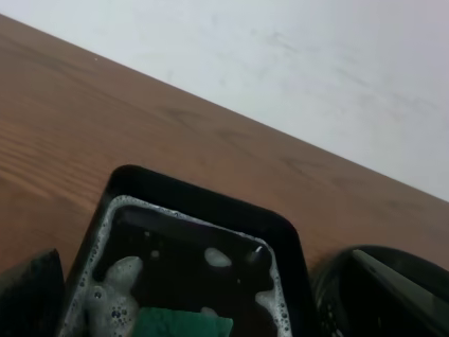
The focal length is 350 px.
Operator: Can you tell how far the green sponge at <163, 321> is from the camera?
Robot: ~22.2 centimeters
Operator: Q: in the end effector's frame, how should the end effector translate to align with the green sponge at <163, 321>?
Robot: left by 2.5 centimeters; down by 12.7 centimeters
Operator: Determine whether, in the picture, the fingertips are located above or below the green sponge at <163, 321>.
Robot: above
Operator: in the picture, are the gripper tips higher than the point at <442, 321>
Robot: yes
